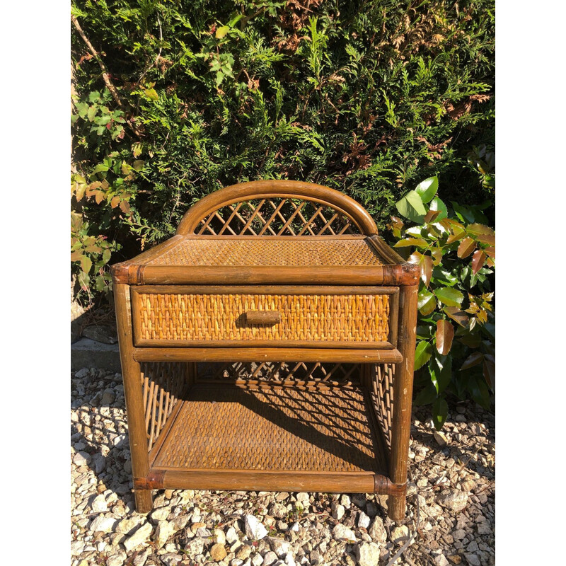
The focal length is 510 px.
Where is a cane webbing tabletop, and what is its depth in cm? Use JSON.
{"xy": [267, 251], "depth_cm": 87.7}
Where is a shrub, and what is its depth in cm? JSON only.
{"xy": [451, 295], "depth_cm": 98.5}
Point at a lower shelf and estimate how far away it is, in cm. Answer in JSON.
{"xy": [272, 439], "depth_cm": 93.2}
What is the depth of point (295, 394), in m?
1.096
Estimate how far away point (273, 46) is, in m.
1.051
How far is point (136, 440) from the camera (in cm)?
82.0
